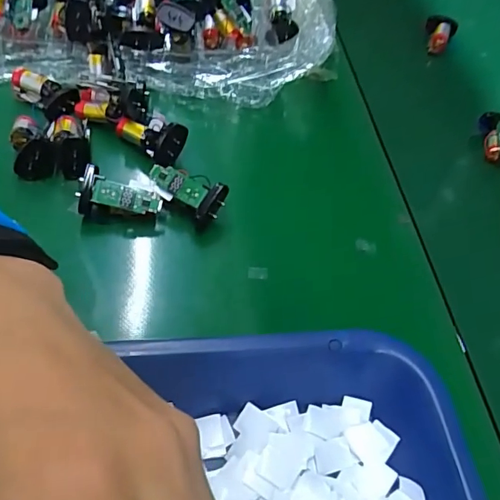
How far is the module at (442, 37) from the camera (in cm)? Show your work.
Edge pixels: (438, 15), (438, 55)
True span: about 4.3 cm
Apparent span = 55 - 15 = 40 px
Focal length: about 480 px
Depth = focal length * true span / apparent span = 480 * 4.3 / 40 = 51.6 cm
